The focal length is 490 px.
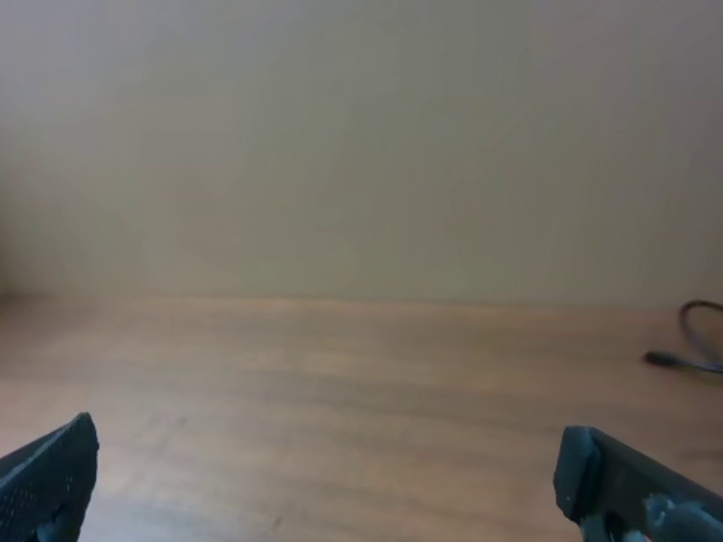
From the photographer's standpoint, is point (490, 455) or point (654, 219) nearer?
point (490, 455)

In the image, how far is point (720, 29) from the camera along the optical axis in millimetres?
474

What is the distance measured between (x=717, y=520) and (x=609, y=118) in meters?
0.551

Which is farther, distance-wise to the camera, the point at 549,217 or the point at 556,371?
the point at 549,217

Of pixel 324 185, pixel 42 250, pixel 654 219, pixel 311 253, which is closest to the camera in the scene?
pixel 654 219

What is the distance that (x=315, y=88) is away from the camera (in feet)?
2.009

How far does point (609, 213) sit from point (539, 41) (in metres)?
0.206

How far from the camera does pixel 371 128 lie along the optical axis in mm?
613

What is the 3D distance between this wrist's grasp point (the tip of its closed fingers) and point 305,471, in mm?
363

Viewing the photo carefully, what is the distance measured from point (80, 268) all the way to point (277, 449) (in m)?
0.639

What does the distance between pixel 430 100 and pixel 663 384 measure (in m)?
0.385

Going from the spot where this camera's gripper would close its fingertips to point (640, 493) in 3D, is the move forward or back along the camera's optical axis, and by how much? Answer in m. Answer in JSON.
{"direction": "back", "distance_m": 0.019}

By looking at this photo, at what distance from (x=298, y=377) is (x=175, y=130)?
409 millimetres

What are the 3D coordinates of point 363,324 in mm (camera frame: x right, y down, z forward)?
(2, 71, 655)

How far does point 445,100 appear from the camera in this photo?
0.573 metres

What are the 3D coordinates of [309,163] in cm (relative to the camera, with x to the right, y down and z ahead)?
(-7.1, -14.6, 65.8)

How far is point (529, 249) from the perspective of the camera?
24.29 inches

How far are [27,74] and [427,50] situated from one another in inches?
24.71

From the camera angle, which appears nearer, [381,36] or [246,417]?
[246,417]

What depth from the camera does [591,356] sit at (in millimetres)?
533

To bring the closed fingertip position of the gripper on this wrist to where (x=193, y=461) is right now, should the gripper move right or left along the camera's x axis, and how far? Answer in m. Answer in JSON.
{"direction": "left", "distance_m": 0.154}

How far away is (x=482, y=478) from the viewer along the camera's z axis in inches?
15.75

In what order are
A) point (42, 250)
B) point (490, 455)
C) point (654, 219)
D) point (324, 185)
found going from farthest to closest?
point (42, 250) > point (324, 185) > point (654, 219) > point (490, 455)

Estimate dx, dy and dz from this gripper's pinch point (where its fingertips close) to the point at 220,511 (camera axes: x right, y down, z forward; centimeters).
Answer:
(-11.1, 16.4, 30.1)

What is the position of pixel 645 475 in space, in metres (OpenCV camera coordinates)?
(0.043, 0.031, 0.075)

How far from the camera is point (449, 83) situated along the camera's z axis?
56.4cm

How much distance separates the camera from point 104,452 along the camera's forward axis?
1.569ft
